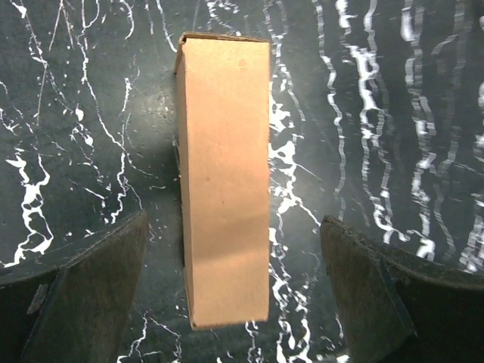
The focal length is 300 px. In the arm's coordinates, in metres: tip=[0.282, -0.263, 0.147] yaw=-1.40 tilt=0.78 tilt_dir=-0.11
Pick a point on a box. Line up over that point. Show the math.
Box: at (221, 69)
Where the gripper would land: (219, 208)
Offset right in the image: about 0.002 m
Offset up in the image: about 0.081 m
Image right, in the arm's axes = (cos(yaw), sin(yaw)) = (cos(-1.40), sin(-1.40)) = (0.170, -0.985)
Image up, in the arm's axes = (-sin(yaw), cos(yaw)) = (0.985, 0.170)
Move = offset right * image right + offset up * image up = 0.002 * (0.170, -0.985) + 0.081 * (0.985, 0.170) = (0.080, 0.012) m
Goal = tip + move = (0.282, -0.263) + (0.080, 0.012) = (0.362, -0.251) m
Distance to move = sqrt(0.080^2 + 0.012^2) = 0.081 m
Lined up already (within 0.02 m)? 0.081 >= 0.02, so no
